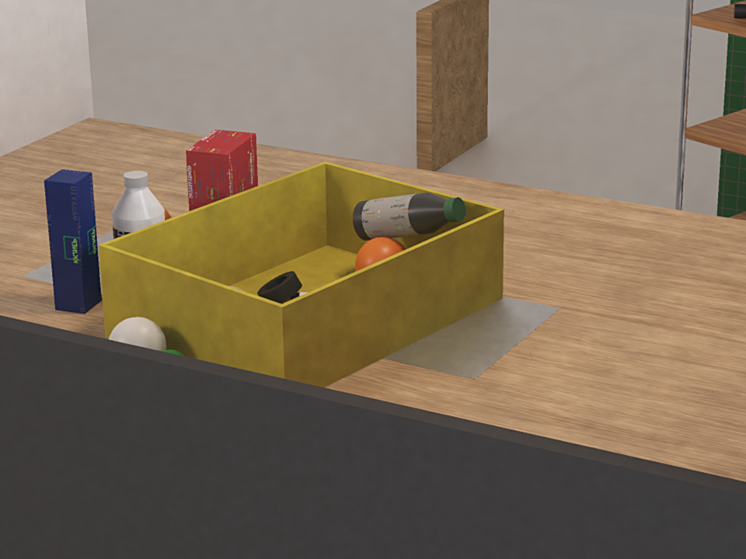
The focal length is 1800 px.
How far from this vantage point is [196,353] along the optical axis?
2.067m

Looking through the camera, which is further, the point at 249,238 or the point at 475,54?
the point at 475,54

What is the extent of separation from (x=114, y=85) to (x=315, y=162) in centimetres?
323.3

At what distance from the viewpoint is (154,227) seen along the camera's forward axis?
218.5 cm

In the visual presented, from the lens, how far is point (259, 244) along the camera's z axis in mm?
2339

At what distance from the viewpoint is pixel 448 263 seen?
2164 millimetres

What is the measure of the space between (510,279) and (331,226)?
265 mm

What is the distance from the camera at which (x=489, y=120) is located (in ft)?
17.958

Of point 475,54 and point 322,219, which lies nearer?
point 322,219

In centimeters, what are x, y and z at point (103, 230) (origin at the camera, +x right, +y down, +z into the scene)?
(-37.8, -6.9, 252.0)

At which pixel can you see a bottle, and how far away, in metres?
(406, 215), 2.238 metres

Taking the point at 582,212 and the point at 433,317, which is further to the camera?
the point at 582,212

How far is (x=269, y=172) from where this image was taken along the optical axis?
2.743 meters

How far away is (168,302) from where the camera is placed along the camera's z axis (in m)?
2.074

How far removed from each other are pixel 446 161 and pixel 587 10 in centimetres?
190.6

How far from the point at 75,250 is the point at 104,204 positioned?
0.415 m

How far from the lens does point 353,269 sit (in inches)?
93.02

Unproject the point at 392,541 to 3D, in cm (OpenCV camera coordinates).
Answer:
(1.7, 22.4, 153.3)
